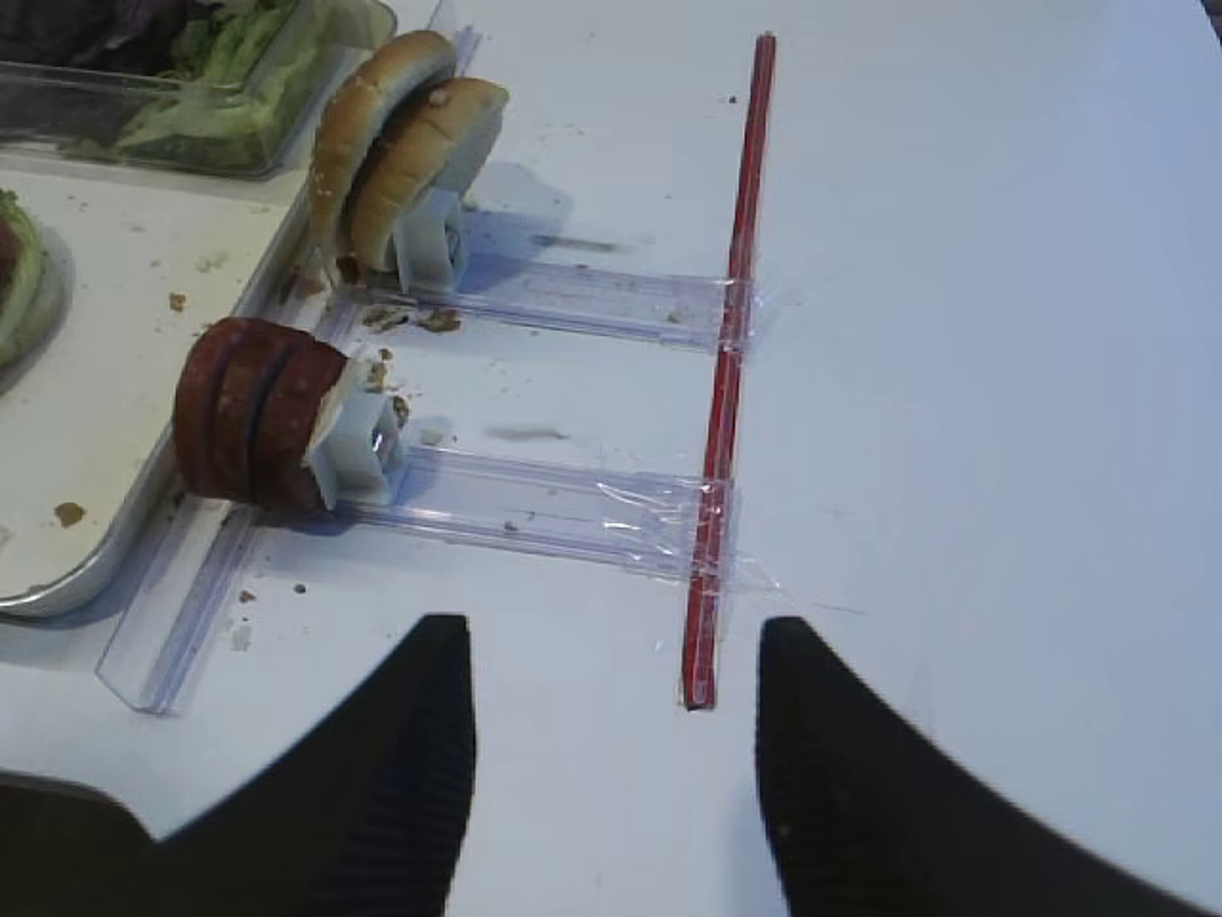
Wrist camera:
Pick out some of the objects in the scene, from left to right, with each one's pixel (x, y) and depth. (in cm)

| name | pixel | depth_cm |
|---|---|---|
| brown burger patty | [10, 245] | 38.1 |
| green lettuce | [18, 335] | 36.7 |
| white tray | [147, 260] | 41.0 |
| clear plastic rail | [188, 574] | 32.3 |
| brown burger patty | [199, 384] | 29.1 |
| green lettuce | [239, 132] | 42.8 |
| clear plastic container | [241, 128] | 42.7 |
| brown burger patty | [251, 373] | 29.6 |
| brown burger patty | [281, 480] | 30.1 |
| white plastic block | [356, 451] | 31.0 |
| white plastic block | [430, 243] | 37.7 |
| red strip | [703, 597] | 32.3 |

